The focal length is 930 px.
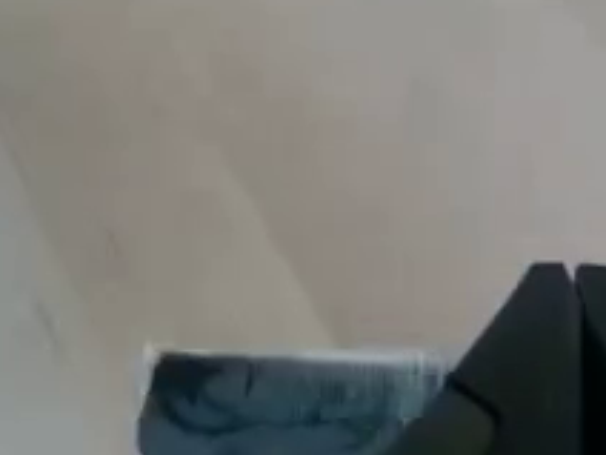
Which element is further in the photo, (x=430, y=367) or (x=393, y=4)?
(x=393, y=4)

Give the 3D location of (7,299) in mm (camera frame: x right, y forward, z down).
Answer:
(-71, 251, 17)

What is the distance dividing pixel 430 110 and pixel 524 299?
136 millimetres

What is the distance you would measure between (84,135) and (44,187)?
1.6 cm

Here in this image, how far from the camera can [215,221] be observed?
0.237m

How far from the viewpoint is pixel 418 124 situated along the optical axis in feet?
0.739

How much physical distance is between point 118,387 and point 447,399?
17.4 cm

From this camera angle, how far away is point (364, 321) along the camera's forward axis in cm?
22.0

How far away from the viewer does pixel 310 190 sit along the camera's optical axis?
0.231 metres

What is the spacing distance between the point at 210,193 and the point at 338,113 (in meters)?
0.037

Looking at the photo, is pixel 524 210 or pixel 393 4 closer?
pixel 524 210

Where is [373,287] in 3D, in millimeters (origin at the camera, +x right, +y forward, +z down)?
(17, 221, 14)

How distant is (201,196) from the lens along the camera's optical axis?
0.240m

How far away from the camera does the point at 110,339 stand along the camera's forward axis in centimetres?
24.0

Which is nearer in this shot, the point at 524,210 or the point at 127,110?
the point at 524,210

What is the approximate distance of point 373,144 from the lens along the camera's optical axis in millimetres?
228

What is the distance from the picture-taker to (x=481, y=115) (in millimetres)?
220

